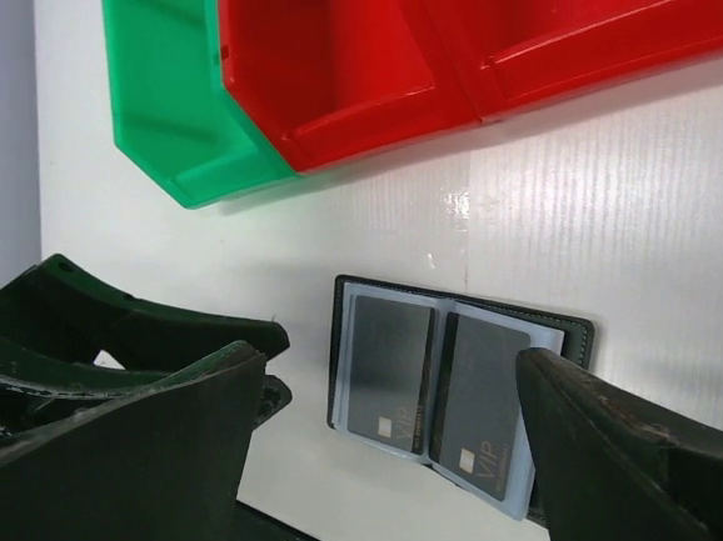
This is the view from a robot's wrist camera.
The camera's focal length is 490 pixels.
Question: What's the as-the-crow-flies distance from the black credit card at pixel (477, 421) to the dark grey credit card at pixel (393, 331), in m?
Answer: 0.068m.

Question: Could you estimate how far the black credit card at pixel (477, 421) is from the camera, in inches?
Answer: 9.9in.

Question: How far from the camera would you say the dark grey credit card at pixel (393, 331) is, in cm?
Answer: 28.1cm.

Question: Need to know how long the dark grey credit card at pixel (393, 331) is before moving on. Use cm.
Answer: 8.5cm.

